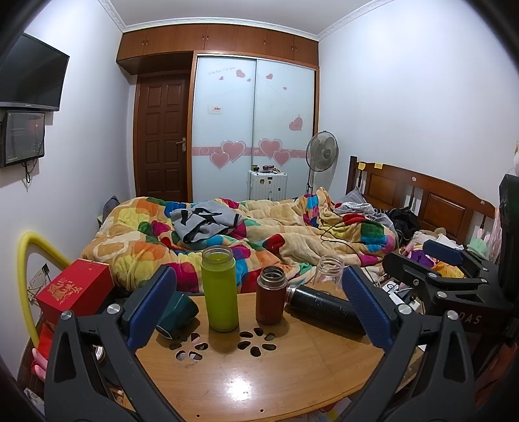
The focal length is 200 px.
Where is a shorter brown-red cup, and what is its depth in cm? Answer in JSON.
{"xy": [271, 300], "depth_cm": 35.8}
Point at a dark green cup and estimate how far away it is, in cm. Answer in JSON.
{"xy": [176, 313], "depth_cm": 32.2}
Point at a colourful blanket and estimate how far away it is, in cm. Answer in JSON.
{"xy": [259, 234], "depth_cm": 94.8}
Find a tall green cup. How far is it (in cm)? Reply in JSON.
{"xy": [220, 288], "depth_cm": 32.3}
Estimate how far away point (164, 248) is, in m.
0.681
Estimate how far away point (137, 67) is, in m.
1.764
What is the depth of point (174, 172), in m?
2.711
